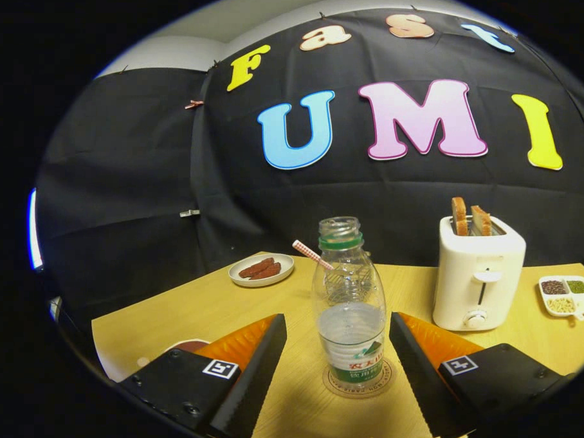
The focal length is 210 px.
Okay, how far behind the red-checked straw near (310, 253) does the wooden table near (191, 307) sit? (in cm) Leave out the unit.

11.3

how far the wooden table near (191, 307) from the bottle near (349, 307)
(in cm) Leave out the unit.

51.5

Which of the point at (492, 336) and the bottle near (349, 307) is at the front, depth-wise?

bottle near (349, 307)

Estimate how far from the lens the point at (301, 118) is. (in cm) Leave out the unit.

66.0

From the camera's point of view, which is nearer: the point at (503, 173) or the point at (258, 166)?

point at (503, 173)

How far into the scene is the point at (379, 147), counting from the camera? (in cm) Leave out the unit.

51.9

Is the point at (422, 213) at less than 28 cm from the camera? Yes or no?

No.

Estimate how far from the lens the point at (478, 98) is. (in cm) Leave out the unit.

30.7

